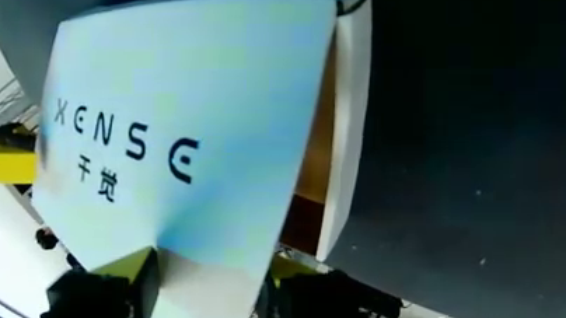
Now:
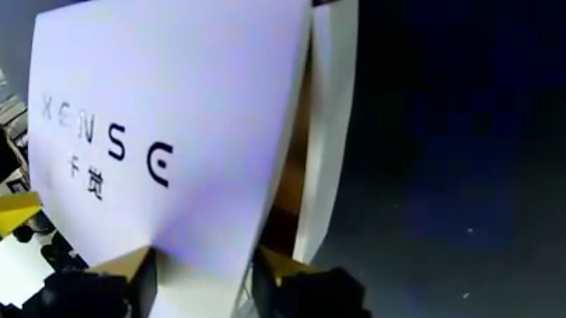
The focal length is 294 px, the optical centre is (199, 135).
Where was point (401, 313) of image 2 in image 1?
[424, 295]
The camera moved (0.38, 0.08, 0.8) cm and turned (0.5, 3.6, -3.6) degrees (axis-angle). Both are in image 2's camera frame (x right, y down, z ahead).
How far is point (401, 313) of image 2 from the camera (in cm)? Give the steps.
In image 1: (424, 295)
Lens distortion: too large to triangulate
Depth: about 15.3 cm
